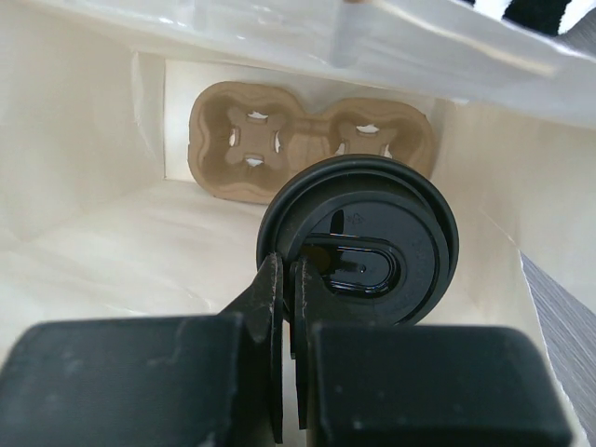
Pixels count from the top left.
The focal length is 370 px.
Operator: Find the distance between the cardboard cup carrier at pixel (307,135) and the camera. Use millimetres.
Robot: about 315 millimetres
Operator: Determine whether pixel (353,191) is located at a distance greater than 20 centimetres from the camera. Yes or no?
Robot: no
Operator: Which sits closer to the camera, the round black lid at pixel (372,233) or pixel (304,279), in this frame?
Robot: pixel (304,279)
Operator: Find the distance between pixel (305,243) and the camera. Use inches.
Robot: about 5.9 inches
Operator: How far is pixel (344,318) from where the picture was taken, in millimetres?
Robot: about 86 millimetres
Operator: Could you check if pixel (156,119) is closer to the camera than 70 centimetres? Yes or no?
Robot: yes
